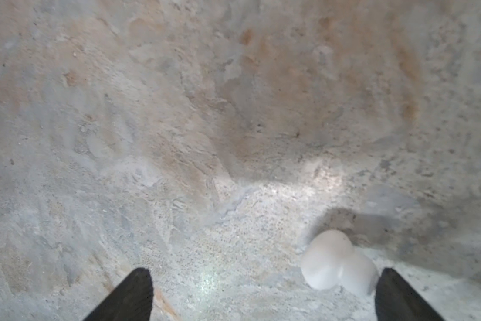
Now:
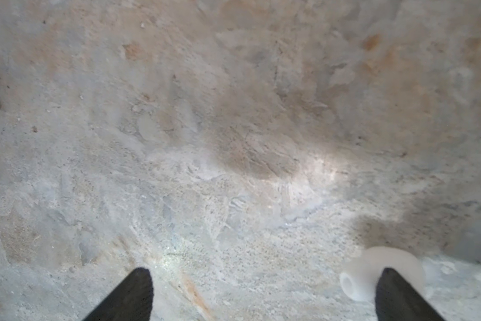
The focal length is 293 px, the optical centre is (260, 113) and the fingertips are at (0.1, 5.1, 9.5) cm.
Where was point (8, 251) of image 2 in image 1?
[9, 282]
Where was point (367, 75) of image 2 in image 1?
[250, 67]
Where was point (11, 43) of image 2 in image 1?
out of view
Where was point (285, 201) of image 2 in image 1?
[215, 196]
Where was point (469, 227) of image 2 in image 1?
[369, 196]
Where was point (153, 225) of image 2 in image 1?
[116, 237]
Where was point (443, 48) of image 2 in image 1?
[303, 32]
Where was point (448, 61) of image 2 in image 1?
[310, 42]
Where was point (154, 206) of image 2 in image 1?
[114, 218]
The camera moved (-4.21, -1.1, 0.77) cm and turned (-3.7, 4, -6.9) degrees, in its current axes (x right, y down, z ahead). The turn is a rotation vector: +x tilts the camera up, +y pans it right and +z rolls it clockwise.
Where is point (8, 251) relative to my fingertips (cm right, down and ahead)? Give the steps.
Same point in image 1: (9, 282)
Lens distortion: small
Corrected for the turn = (9, 282) rotated by (3.7, -4, 6.9) degrees = (-38, 235)
Shift in x = -38 − 8 = -46 px
Pixels from centre = -38 − 260 = -298 px
Depth = (focal length × move right − pixels from centre × move ahead) / shift = (293 × (-4.21) − (-298) × 0.77) / (-46) = (-1233.53 − (-229.46)) / (-46) = -1004.07 / (-46) = 21.8 cm
Right of the camera ≈ -18.8 cm
Down from the camera ≈ 9.5 cm
From the fingertips = (right, down, depth) − fingertips = (-18.8, 9.5, 21.8) − (0.1, 5.1, 9.5) = (-18.9, 4.4, 12.3) cm
Would closing now pinch that exact spot? no
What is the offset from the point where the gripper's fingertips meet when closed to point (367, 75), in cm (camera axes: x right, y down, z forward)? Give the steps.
Same point in image 1: (250, 67)
Lens distortion: small
Corrected for the turn = (250, 67) rotated by (3.7, -4, 6.9) degrees = (236, 45)
Shift in x = 236 − 367 = -131 px
Pixels from centre = 236 − 260 = -24 px
Depth = (focal length × move right − pixels from centre × move ahead) / shift = (293 × (-4.21) − (-24) × 0.77) / (-131) = (-1233.53 − (-18.48)) / (-131) = -1215.05 / (-131) = 9.3 cm
Right of the camera = (x − centre x) × depth / focal length = (367 − 260) × 9.3 / 293 = 3.4 cm
Down from the camera = (y − centre y) × depth / focal length = (75 − 113) × 9.3 / 293 = -1.2 cm
From the fingertips = (right, down, depth) − fingertips = (3.4, -1.2, 9.3) − (0.1, 5.1, 9.5) = (3.3, -6.3, -0.2) cm
Would closing now pinch that exact spot? no
